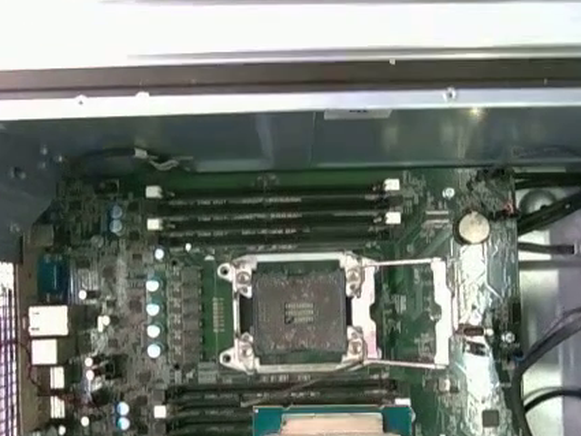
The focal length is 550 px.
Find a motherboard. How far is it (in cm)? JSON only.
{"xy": [239, 293], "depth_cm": 34.7}
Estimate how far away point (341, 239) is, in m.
0.350
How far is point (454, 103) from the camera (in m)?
0.204
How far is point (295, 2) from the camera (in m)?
0.378
